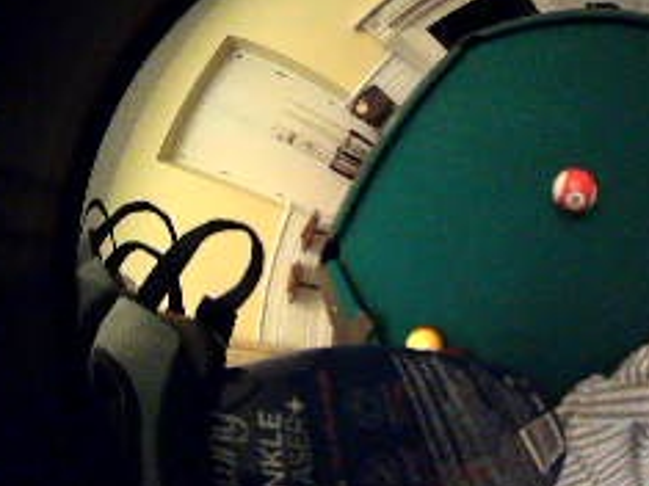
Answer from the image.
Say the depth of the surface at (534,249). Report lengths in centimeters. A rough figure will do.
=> 17 cm
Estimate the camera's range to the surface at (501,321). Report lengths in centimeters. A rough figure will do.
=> 19 cm
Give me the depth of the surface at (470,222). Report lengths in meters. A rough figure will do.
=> 0.28 m
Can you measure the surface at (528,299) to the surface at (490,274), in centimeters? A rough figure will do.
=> 7 cm
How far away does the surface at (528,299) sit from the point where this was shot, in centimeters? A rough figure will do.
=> 16 cm
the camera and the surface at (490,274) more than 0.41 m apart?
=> No
